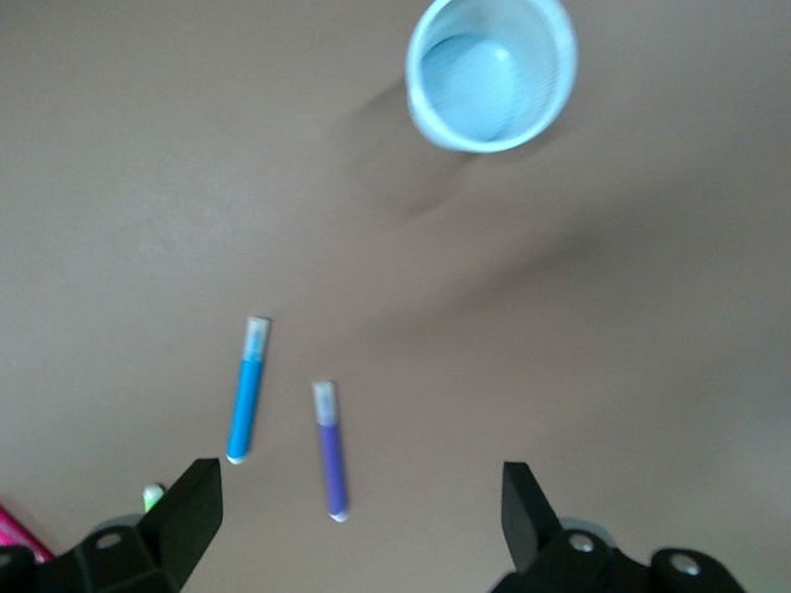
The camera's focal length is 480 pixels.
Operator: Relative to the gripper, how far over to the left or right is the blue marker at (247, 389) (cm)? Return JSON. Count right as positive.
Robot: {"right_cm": -11.4}
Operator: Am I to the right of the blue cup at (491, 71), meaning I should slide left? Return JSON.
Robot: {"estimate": false}
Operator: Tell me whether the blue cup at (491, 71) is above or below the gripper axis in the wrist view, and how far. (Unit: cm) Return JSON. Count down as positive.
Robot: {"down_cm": -20.3}
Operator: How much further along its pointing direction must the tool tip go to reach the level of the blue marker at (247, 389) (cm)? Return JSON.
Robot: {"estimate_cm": 23.7}
